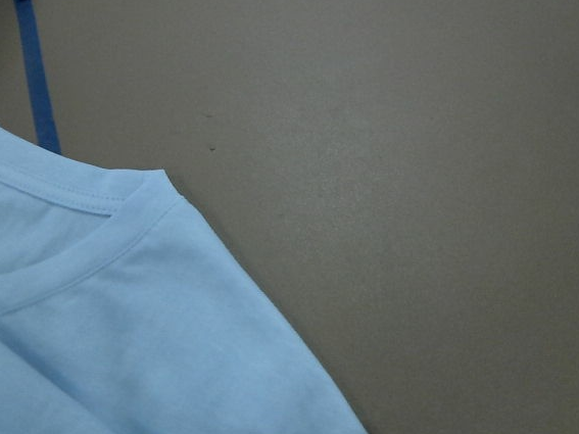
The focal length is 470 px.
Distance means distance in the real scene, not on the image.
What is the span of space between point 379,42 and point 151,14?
0.135 m

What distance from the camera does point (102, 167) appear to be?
229 millimetres

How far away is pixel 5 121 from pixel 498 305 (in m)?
0.253

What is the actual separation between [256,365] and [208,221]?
0.225 ft

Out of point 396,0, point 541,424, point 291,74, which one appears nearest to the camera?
point 541,424

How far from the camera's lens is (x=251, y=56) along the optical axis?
0.854ft

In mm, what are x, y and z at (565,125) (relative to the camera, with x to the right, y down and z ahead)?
(134, -45, 229)

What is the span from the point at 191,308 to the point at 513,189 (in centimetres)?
15.1

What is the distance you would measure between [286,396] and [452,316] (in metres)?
0.072

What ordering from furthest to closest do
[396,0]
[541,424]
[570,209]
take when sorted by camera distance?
1. [396,0]
2. [570,209]
3. [541,424]

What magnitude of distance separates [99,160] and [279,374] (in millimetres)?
136

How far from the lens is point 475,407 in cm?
17.0

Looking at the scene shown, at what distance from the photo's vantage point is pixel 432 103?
23.8 cm

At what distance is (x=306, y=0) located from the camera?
28.1 cm

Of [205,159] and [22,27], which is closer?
[205,159]

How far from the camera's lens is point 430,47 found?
10.15 inches

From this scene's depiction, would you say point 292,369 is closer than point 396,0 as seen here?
Yes

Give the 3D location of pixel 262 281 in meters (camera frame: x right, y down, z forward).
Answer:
(-0.011, 0.027, 0.198)

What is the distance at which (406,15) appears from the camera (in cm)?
27.1

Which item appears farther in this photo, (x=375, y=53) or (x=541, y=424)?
(x=375, y=53)

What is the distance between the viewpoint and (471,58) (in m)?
0.253

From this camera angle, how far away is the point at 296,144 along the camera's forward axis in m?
0.230

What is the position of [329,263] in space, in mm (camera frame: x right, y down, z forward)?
(17, 20, 200)
